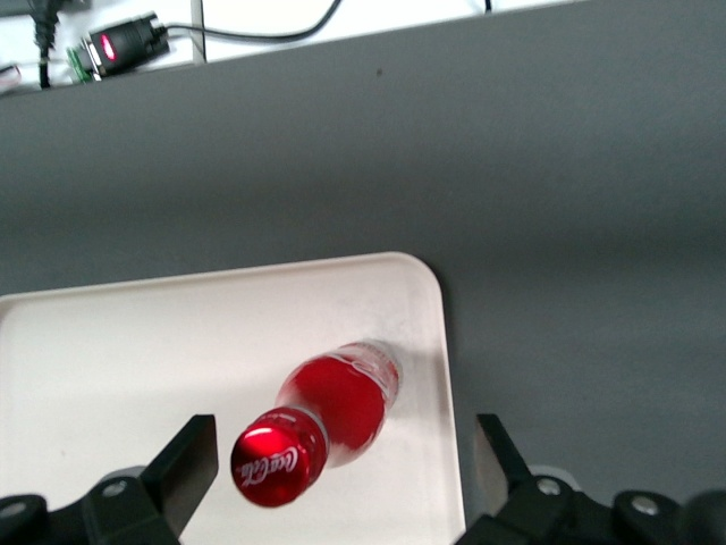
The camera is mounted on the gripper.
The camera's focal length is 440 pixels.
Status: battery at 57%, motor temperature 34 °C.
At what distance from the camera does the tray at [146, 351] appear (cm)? 34.1 centimeters
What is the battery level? The battery is at 57%.
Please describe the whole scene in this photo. A pale tray sits on a dark grey surface, with a shiny red Coca-Cola item that looks like a small bottle on it. Two black gripper fingers reach in from the bottom of the view. At the top left, some black cables and a small device with a glowing red light rest on a white surface.
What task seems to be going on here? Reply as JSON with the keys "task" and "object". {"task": "likely reaching to pick up an item from a tray", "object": "red Coca-Cola item"}
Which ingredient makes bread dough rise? Yeast
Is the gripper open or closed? The gripper is open.
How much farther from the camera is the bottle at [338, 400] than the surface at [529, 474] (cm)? 8.5 centimeters
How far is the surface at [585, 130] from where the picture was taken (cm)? 31.2 centimeters
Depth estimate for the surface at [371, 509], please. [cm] 30.8 centimeters
